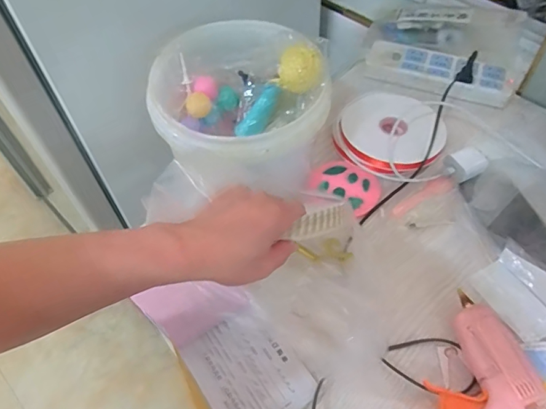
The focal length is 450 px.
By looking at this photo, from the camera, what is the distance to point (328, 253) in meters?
0.550

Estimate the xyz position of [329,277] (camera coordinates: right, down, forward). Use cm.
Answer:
(6.7, 8.8, 53.3)

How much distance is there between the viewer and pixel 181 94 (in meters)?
0.553

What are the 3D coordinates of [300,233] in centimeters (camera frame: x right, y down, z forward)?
(2.7, 2.8, 44.0)

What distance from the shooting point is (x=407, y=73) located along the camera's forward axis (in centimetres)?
73.4

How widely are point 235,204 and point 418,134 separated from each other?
363 mm

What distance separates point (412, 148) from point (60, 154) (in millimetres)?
1063

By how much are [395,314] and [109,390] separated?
3.842ft

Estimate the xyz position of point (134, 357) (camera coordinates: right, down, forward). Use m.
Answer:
(-0.448, 0.494, 1.444)

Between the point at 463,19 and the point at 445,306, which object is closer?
the point at 445,306

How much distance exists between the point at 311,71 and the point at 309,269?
22.9cm

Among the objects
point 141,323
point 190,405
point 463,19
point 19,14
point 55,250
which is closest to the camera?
point 55,250

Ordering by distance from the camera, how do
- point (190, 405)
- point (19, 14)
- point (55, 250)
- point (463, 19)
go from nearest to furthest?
point (55, 250), point (19, 14), point (463, 19), point (190, 405)

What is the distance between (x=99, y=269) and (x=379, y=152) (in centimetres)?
42.2

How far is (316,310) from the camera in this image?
20.40 inches

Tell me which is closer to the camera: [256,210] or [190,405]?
[256,210]

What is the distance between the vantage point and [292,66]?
1.547 ft

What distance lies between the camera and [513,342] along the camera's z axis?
45.8 centimetres

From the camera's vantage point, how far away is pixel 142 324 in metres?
1.520

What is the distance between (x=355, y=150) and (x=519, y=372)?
336mm

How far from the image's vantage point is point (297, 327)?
0.510m

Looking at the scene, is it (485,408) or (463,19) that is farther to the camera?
(463,19)

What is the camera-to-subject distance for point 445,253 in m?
0.570
